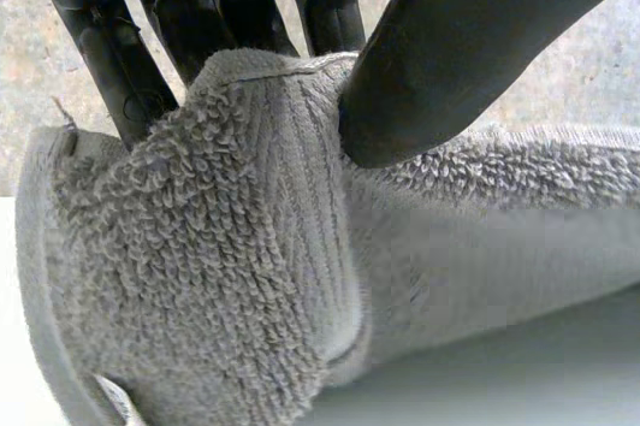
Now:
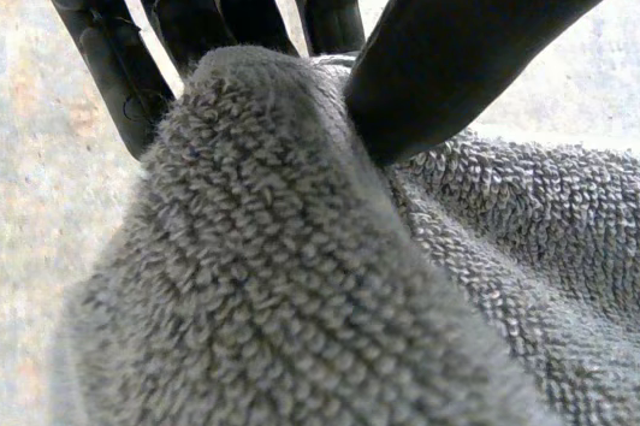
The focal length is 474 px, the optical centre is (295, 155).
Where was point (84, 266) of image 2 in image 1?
out of view
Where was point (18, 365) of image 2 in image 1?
[2, 48]
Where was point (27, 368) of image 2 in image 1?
[9, 54]
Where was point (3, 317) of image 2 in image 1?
out of view
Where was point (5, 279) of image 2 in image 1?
out of view
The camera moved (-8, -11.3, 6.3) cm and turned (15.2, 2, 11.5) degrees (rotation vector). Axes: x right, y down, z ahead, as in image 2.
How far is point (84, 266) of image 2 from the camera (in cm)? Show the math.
In image 1: out of view, so can't triangulate
Estimated depth ≈ 48.3 cm
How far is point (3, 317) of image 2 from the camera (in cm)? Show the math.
In image 1: out of view, so can't triangulate
Estimated depth ≈ 44.6 cm
